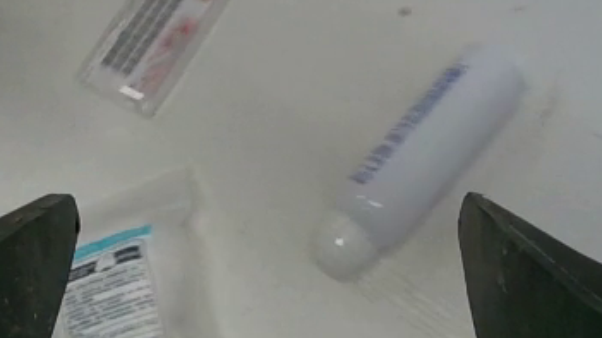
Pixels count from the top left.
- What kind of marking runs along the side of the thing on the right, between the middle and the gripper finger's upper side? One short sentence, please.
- A line of blue, blurry print runs lengthwise along its side.
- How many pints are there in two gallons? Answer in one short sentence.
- There are 16 pints in two gallons.
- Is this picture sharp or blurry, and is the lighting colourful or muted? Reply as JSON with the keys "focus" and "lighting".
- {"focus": "blurry", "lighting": "muted"}
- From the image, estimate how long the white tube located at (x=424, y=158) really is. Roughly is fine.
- About 7 inches
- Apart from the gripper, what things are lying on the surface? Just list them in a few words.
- A white tube and two clear packets
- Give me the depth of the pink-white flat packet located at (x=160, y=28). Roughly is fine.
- About 19 inches
